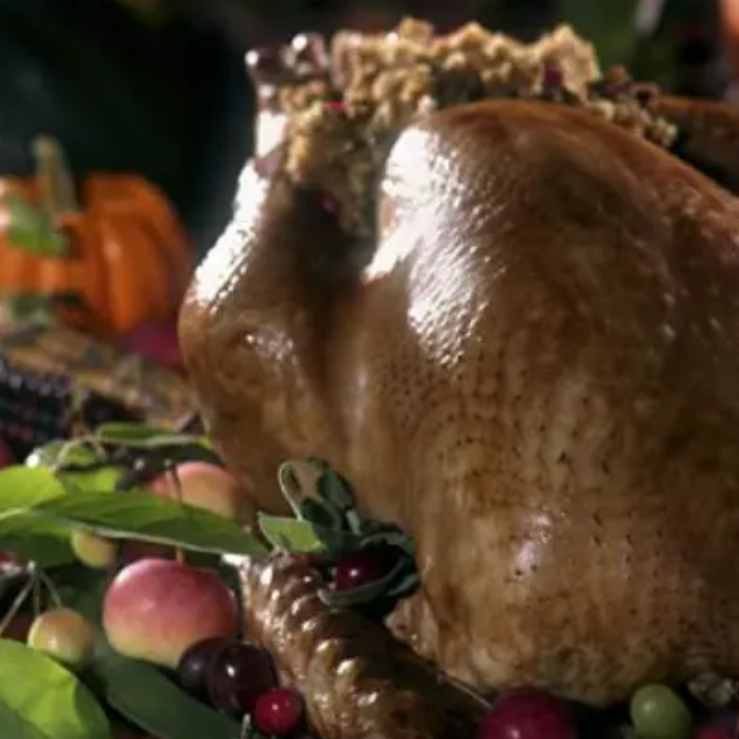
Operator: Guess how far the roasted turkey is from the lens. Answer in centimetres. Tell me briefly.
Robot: Somewhere near 110.9 centimeters.
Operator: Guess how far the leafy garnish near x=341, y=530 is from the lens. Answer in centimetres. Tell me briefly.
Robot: Somewhere near 115.4 centimeters.
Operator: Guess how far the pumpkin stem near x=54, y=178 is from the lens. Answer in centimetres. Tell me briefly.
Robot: Somewhere near 171.7 centimeters.
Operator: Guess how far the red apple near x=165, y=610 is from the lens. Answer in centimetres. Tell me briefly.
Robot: Somewhere near 116.6 centimeters.
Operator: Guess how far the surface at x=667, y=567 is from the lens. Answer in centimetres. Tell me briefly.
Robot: Somewhere near 109.6 centimeters.
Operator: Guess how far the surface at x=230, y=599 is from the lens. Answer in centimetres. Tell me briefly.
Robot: Somewhere near 118.7 centimeters.
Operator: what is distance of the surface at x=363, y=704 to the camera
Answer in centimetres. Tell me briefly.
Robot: Around 109.4 centimeters.
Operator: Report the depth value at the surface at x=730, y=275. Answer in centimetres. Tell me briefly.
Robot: It's roughly 113.7 centimeters from the lens.
